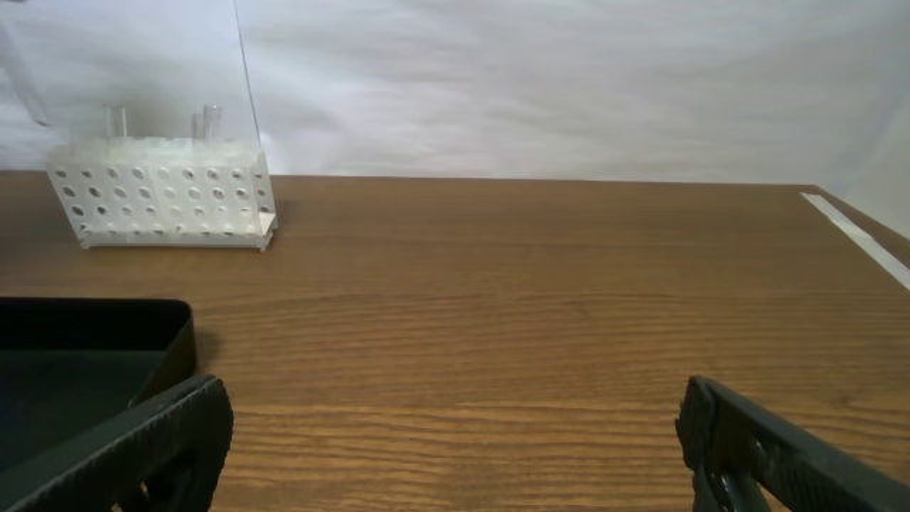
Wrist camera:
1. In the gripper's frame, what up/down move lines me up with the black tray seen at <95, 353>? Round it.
Down by 14 cm
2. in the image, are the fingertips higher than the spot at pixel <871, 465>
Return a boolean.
True
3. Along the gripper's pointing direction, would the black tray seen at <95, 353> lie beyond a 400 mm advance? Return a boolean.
False
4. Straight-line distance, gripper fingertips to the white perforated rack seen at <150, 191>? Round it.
About 44 cm
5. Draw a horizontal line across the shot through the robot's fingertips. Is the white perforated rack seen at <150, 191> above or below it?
Above
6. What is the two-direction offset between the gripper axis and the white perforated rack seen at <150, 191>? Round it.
Left by 29 cm, down by 7 cm
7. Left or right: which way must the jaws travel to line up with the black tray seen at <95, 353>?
Left
